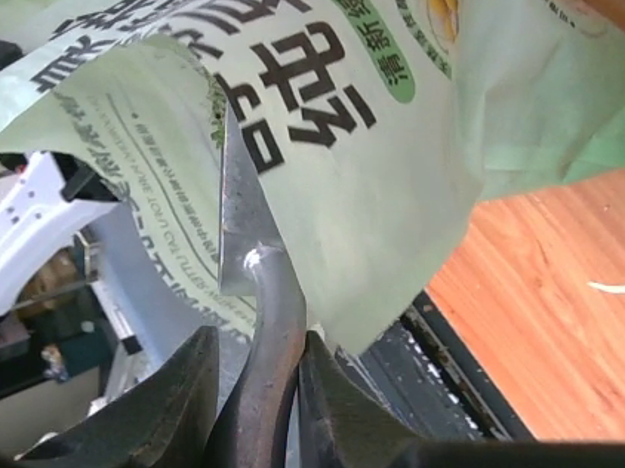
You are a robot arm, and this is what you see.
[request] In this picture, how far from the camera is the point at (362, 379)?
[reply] 0.465 m
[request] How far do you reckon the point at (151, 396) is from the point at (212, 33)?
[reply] 0.090 m
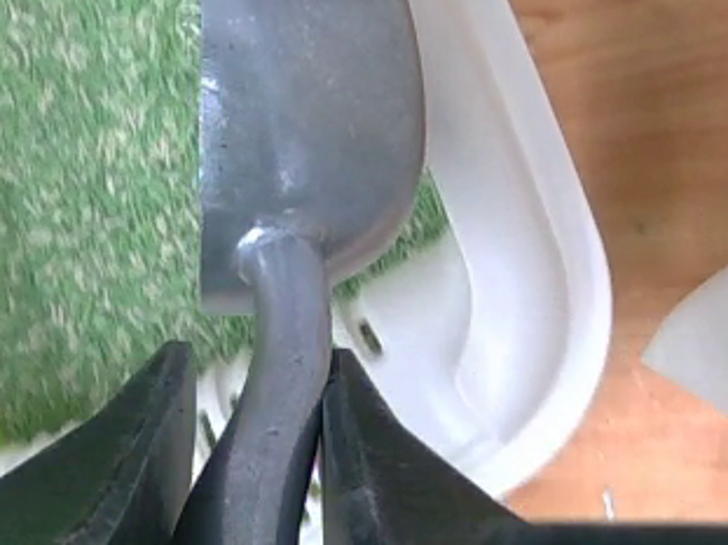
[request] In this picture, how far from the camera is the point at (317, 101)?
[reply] 0.145 m
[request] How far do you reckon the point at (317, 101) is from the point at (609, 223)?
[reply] 0.226 m
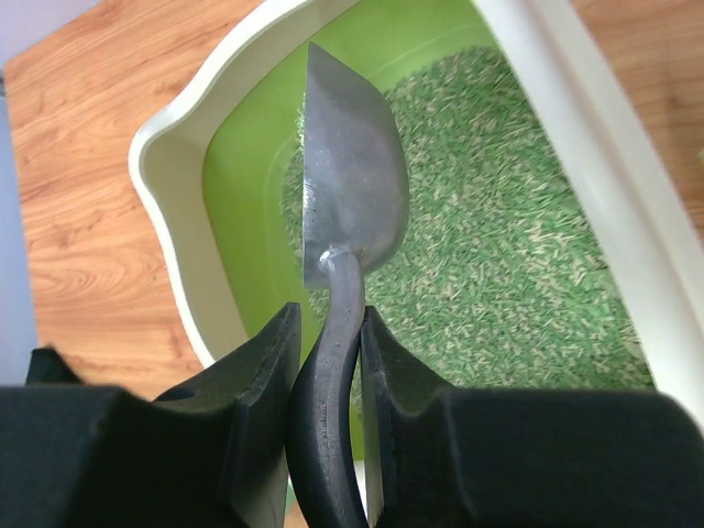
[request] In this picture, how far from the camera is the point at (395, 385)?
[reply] 0.080 m
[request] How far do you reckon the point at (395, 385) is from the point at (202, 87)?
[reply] 0.227 m
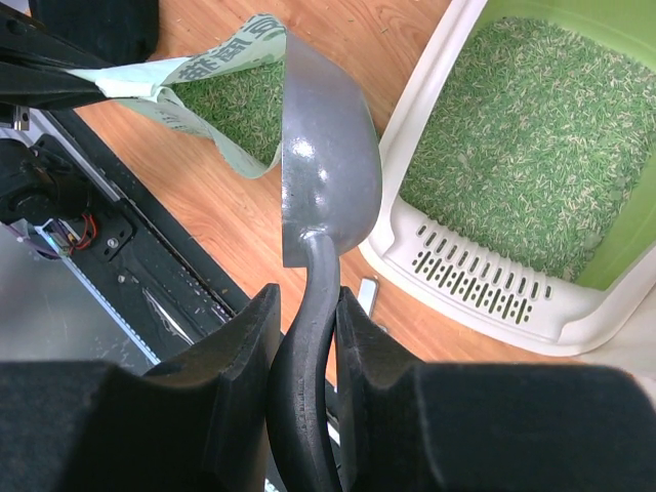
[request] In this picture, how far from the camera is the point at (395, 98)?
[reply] 0.481 m
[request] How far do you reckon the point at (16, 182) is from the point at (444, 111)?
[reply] 0.478 m
